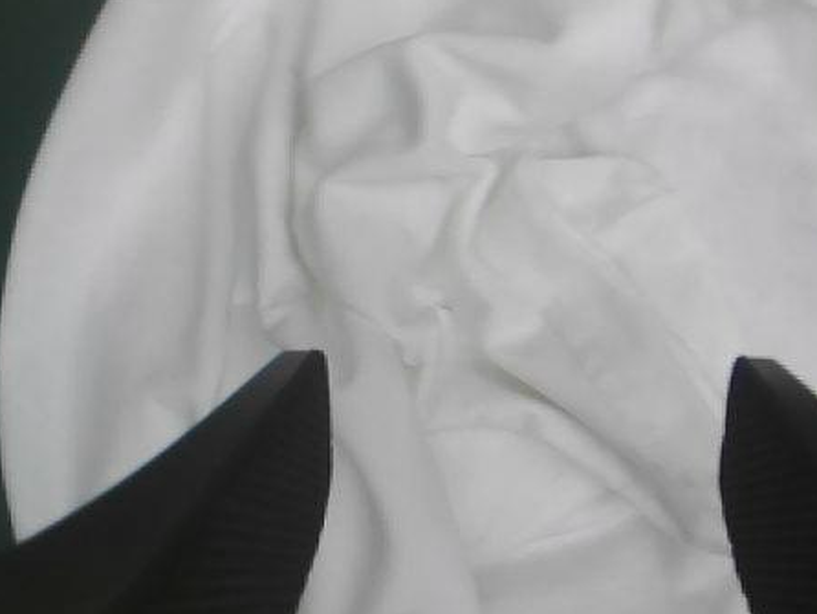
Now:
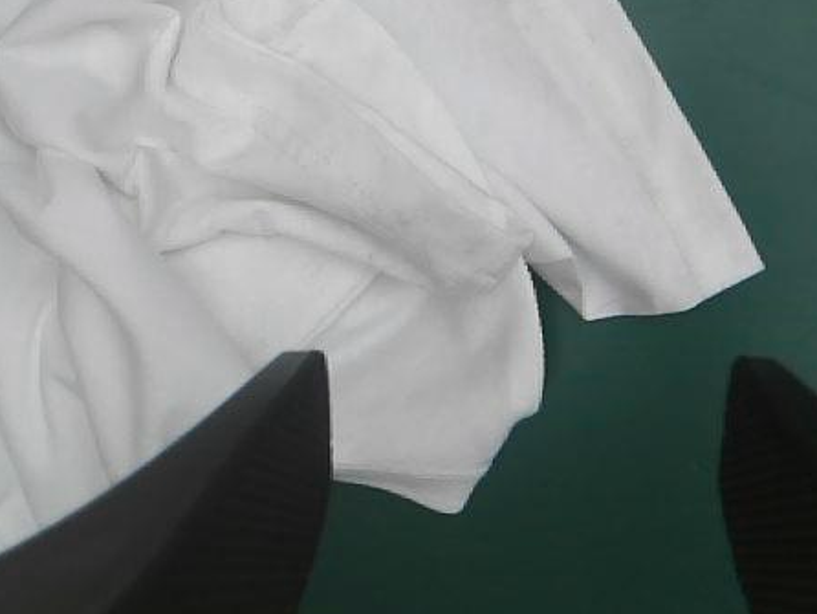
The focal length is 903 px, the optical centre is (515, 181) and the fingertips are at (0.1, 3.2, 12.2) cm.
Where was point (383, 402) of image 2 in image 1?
out of view
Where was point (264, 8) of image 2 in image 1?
[584, 186]
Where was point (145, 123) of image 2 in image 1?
[440, 288]
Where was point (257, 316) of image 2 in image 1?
[489, 513]
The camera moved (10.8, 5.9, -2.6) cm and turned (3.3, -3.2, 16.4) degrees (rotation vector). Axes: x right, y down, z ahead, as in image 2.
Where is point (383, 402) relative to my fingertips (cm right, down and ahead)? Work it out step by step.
Match in image 1: out of view, so can't triangulate
Depth ≈ 27.4 cm
Right of the camera = (x - centre x) × depth / focal length = (383 - 515) × 27.4 / 903 = -4.0 cm
Down from the camera = (y - centre y) × depth / focal length = (402 - 181) × 27.4 / 903 = 6.7 cm
From the fingertips = (right, down, depth) - fingertips = (-4.0, 6.7, 27.4) - (0.1, 3.2, 12.2) = (-4.1, 3.5, 15.2) cm
Between the fingers? no
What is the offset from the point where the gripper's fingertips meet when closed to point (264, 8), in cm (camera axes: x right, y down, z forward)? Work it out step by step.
Match in image 1: (584, 186)
Lens distortion: small
Corrected for the turn = (584, 186) rotated by (-3.3, 3.2, -16.4) degrees = (640, 211)
Disparity in x = 640 - 264 = 376 px
Pixels from centre = 640 - 515 = 125 px
Depth = (focal length × move right - pixels from centre × move ahead) / disparity = (903 × 10.8 - 125 × (-2.6)) / 376 = (9752.4 - (-325)) / 376 = 10077.4 / 376 = 26.8 cm
Right of the camera = (x - centre x) × depth / focal length = (264 - 515) × 26.8 / 903 = -7.4 cm
Down from the camera = (y - centre y) × depth / focal length = (8 - 181) × 26.8 / 903 = -5.1 cm
From the fingertips = (right, down, depth) - fingertips = (-7.4, -5.1, 26.8) - (0.1, 3.2, 12.2) = (-7.5, -8.3, 14.6) cm
Between the fingers? no
